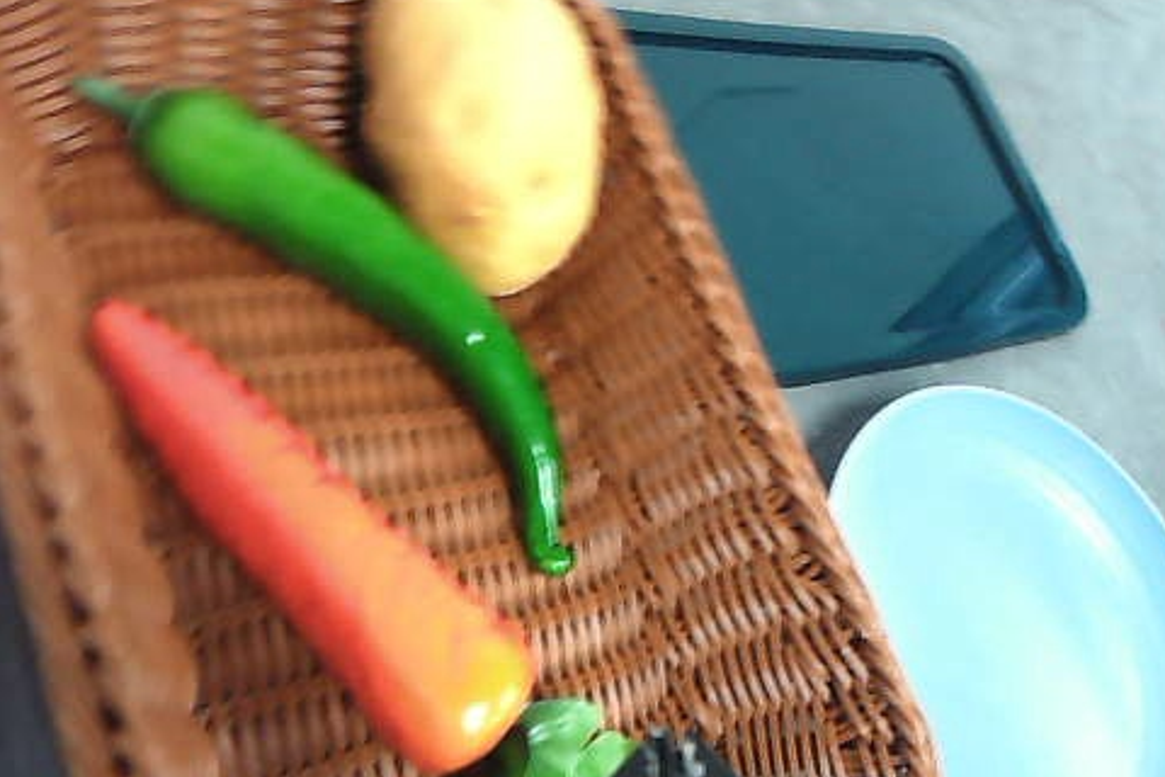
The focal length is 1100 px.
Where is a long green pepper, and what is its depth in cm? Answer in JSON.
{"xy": [374, 256], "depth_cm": 29.1}
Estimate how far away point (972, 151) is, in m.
0.522
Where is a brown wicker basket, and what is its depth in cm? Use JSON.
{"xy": [49, 520], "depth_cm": 21.0}
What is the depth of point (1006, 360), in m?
0.477
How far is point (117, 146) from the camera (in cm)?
29.7
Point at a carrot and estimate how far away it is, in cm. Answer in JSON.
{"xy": [290, 535], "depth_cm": 25.4}
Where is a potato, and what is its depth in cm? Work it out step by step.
Location: (486, 110)
Opposite edges: (362, 129), (603, 129)
Size in pixels = 603 - 362 = 241 px
Real size: about 6.7 cm
Depth = focal length * real size / size in pixels = 1100 * 6.7 / 241 = 30.6 cm
